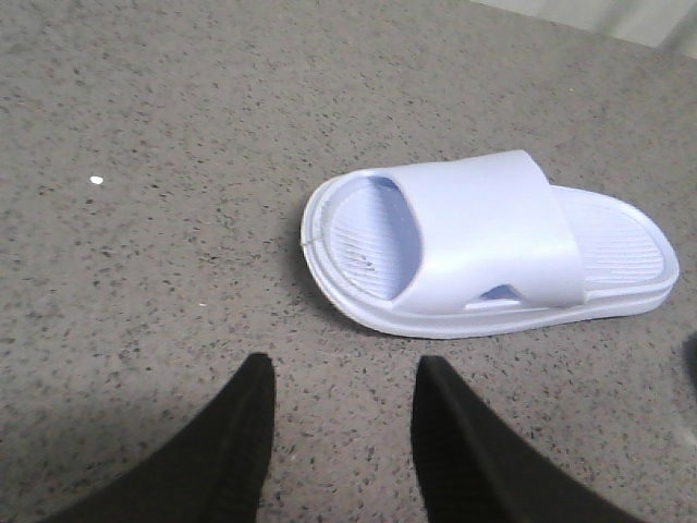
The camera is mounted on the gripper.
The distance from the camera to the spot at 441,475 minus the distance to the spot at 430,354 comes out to -7 in.
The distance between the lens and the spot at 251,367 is 4 in.
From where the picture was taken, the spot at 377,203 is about 11 in away.
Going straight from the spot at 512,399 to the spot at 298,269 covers 5 in.
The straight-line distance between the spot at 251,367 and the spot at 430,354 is 7 in.
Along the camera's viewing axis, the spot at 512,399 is 10 in out.
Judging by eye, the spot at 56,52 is 11 in from the camera.
